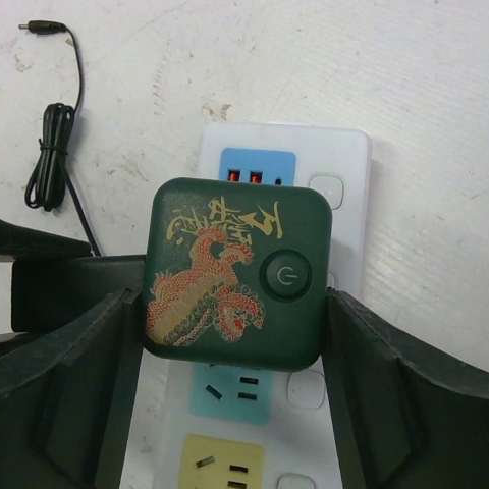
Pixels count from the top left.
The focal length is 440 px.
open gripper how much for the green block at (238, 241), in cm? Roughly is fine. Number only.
5
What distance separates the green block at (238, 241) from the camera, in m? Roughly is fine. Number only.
0.13
